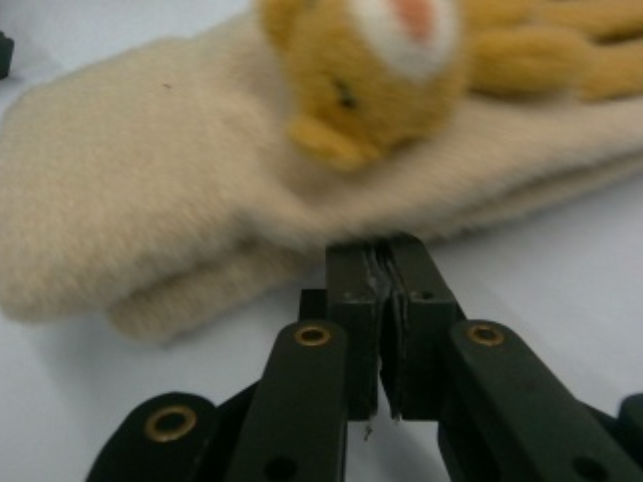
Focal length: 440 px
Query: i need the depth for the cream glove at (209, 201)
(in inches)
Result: 3.5
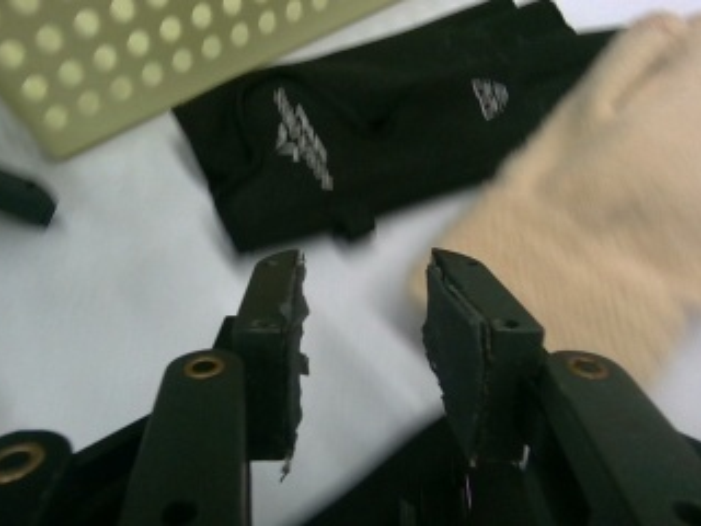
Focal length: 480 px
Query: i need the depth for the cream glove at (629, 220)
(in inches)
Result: 5.8
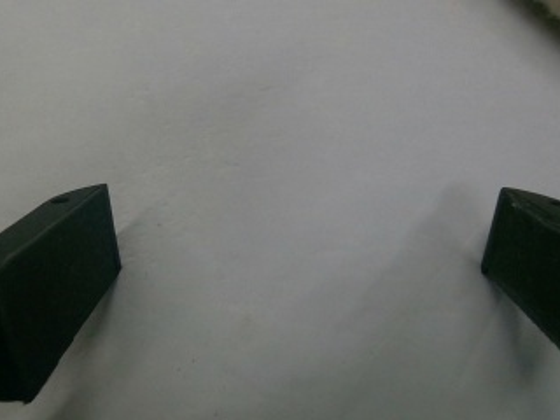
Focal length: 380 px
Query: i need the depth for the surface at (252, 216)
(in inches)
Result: 4.0
